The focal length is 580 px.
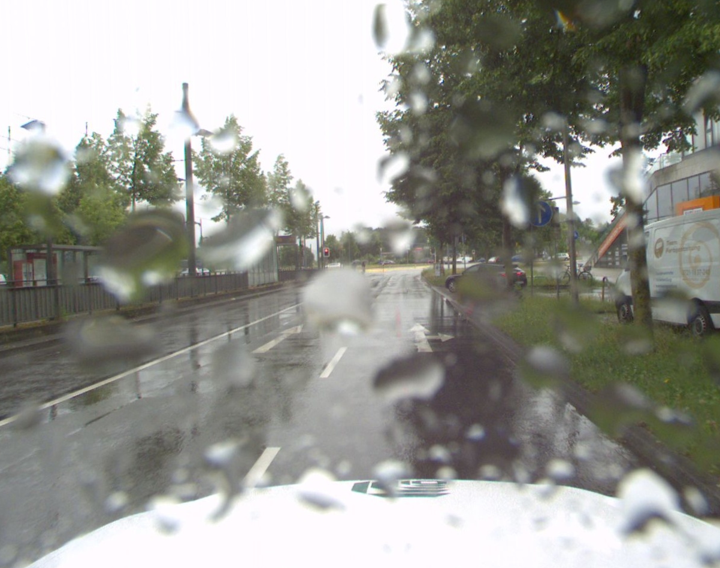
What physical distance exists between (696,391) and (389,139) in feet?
46.8

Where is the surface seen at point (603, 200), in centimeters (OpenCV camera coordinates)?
(544, -186, 1260)

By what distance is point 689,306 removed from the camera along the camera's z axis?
33.0 feet

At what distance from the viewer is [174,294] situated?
20.5 meters

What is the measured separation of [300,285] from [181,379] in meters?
18.7

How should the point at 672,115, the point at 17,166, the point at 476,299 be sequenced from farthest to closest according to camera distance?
the point at 17,166 → the point at 476,299 → the point at 672,115

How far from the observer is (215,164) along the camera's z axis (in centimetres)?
2818

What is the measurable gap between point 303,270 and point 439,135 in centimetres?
2999

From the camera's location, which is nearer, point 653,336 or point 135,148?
point 653,336

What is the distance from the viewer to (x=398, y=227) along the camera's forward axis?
215 ft

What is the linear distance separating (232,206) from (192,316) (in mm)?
9728

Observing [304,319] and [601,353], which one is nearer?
[601,353]

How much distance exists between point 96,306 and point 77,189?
157ft

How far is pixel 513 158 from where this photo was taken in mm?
15929

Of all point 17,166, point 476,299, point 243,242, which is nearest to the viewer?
point 476,299

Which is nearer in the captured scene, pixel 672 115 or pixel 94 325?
pixel 672 115

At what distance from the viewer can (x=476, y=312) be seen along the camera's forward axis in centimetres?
1636

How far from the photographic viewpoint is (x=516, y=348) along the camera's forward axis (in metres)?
9.75

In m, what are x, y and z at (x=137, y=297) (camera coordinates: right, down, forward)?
(-6.51, 0.38, 17.54)

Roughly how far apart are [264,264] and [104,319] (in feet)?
60.2

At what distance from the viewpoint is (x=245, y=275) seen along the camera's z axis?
29626 millimetres

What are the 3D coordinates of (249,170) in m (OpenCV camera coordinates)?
(-5.40, -5.57, 28.74)

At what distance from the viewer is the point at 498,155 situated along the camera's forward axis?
1595 centimetres
